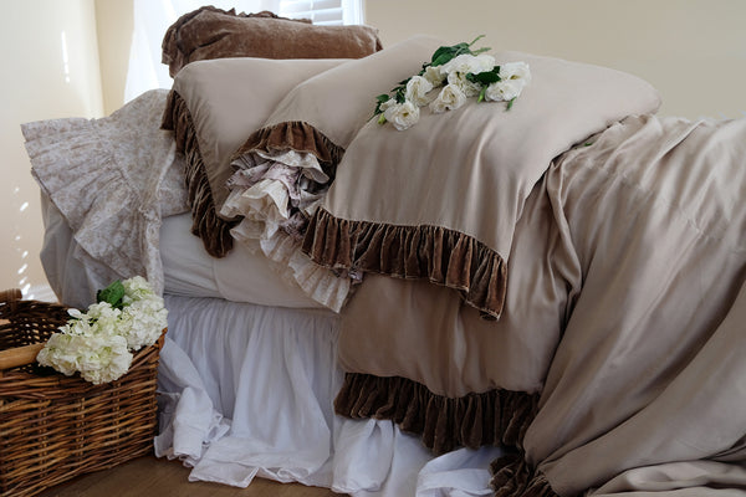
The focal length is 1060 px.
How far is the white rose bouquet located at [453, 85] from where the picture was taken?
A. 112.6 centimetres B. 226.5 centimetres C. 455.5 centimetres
B
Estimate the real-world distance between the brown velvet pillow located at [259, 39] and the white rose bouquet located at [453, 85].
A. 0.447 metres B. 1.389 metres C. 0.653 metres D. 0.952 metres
D
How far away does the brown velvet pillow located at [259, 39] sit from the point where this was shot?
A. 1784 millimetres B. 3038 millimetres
B
